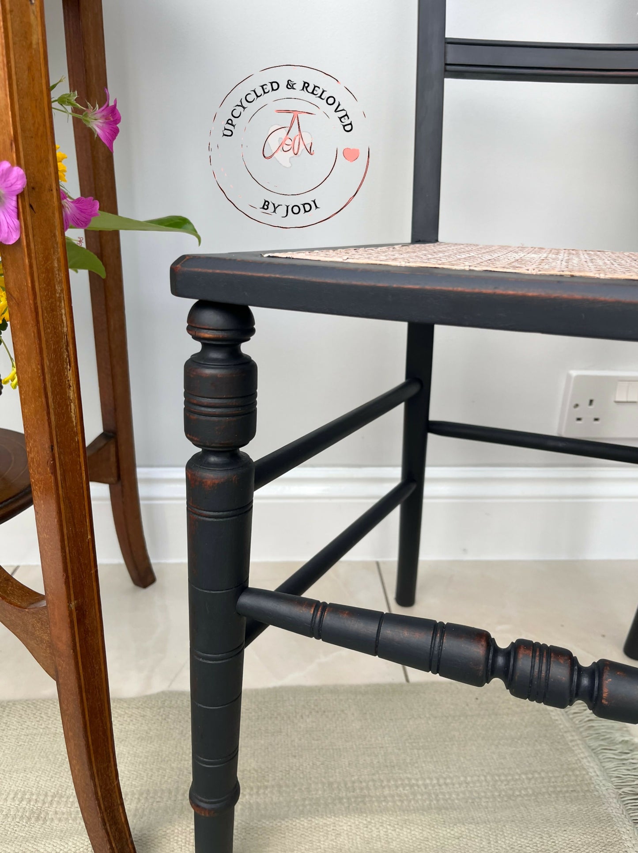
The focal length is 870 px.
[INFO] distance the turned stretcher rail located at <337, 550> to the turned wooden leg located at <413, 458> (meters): 0.241
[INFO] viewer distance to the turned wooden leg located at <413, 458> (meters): 1.010
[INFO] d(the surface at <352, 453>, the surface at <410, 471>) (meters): 0.168
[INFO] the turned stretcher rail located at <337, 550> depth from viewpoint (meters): 0.801
